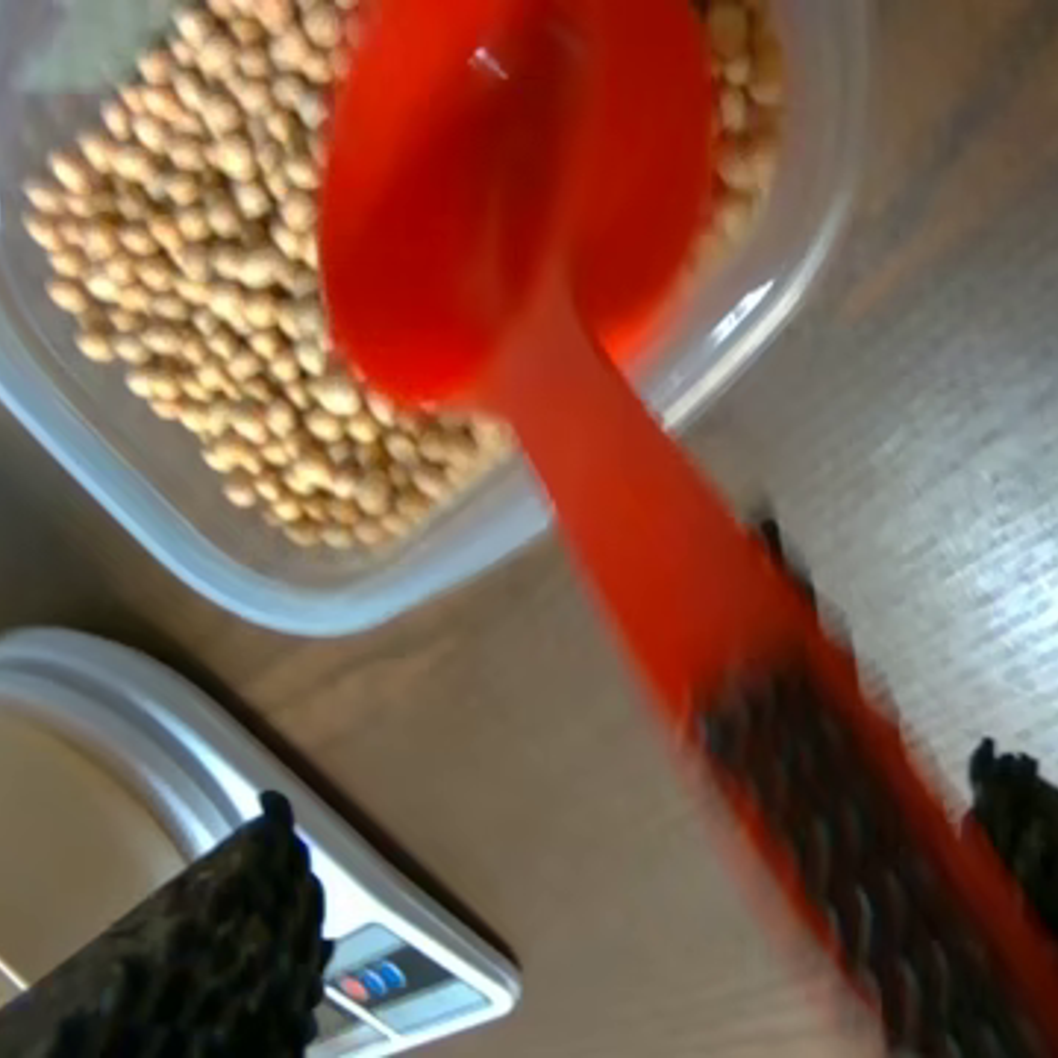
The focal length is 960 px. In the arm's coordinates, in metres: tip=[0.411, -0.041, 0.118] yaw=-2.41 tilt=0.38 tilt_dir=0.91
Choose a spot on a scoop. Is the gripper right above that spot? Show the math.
Scoop: pixel (504, 186)
Where the gripper would land: (836, 420)
Error right in the picture ≈ -0.034 m
Error up in the picture ≈ 0.057 m
Picture right, in the arm's axes = (cos(yaw), sin(yaw)) = (cos(-2.41), sin(-2.41)) = (-0.744, -0.668)
Picture up, in the arm's axes = (-sin(yaw), cos(yaw)) = (0.668, -0.744)
Move = error right × picture right + error up × picture up = -0.034 × (-0.744, -0.668) + 0.057 × (0.668, -0.744) = (0.063, -0.020) m
New position = tip + move = (0.411, -0.041) + (0.063, -0.020) = (0.474, -0.061) m
Length of the move = √(0.063² + (-0.020)²) = 0.066 m
Lined up (within 0.02 m)? 0.066 ≥ 0.02, so no
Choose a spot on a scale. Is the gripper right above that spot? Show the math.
Scale: pixel (424, 983)
Where the gripper would land: (836, 420)
Error right in the picture ≈ -0.118 m
Error up in the picture ≈ -0.232 m
Picture right, in the arm's axes = (cos(yaw), sin(yaw)) = (cos(-2.41), sin(-2.41)) = (-0.744, -0.668)
Picture up, in the arm's axes = (-sin(yaw), cos(yaw)) = (0.668, -0.744)
Move = error right × picture right + error up × picture up = -0.118 × (-0.744, -0.668) + (-0.232) × (0.668, -0.744) = (-0.067, 0.251) m
New position = tip + move = (0.411, -0.041) + (-0.067, 0.251) = (0.344, 0.210) m
Length of the move = √((-0.067)² + 0.251²) = 0.260 m
Lined up (within 0.02 m)? 0.260 ≥ 0.02, so no
